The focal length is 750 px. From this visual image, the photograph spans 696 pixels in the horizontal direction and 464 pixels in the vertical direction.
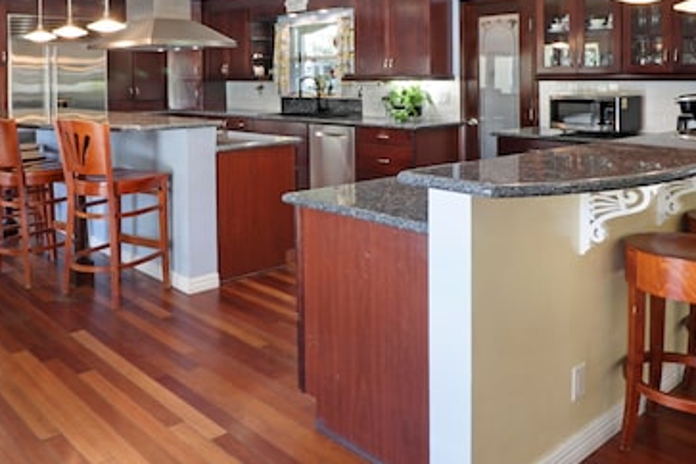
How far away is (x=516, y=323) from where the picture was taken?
7.33 feet

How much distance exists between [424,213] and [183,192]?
2554 mm

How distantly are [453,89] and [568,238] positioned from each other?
183 inches

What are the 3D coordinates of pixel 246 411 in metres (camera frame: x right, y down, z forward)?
(-0.39, 0.69, 2.89)

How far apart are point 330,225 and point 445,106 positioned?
475cm

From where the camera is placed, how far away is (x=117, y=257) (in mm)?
4240

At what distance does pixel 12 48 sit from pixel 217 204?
4663mm

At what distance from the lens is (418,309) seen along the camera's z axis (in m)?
2.24

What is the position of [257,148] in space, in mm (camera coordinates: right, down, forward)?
(-584, -538, 4787)

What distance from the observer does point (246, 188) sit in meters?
4.78

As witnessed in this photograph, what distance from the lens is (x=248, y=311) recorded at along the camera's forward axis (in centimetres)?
411

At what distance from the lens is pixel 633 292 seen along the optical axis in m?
2.58

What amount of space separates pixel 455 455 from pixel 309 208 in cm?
89

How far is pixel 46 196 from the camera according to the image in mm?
5334

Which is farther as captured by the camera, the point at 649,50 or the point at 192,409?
the point at 649,50

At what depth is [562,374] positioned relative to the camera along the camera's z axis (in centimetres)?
249

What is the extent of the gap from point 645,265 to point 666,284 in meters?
0.09

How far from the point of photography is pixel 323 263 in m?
2.52

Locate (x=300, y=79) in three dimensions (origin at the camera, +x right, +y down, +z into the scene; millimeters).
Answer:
(-536, -1688, 8223)

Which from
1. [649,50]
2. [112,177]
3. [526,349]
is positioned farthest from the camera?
[649,50]

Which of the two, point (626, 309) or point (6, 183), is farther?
point (6, 183)

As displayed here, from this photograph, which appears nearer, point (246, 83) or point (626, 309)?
point (626, 309)

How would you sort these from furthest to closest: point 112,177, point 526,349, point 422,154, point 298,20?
1. point 298,20
2. point 422,154
3. point 112,177
4. point 526,349
